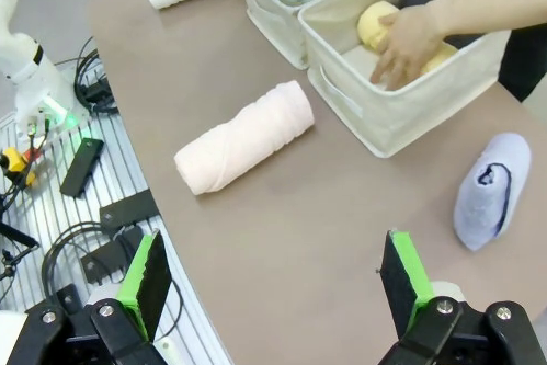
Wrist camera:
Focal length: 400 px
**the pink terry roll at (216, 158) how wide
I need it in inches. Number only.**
2.9

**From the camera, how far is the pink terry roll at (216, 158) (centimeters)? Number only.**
56.1

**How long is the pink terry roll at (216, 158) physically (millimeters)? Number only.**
214

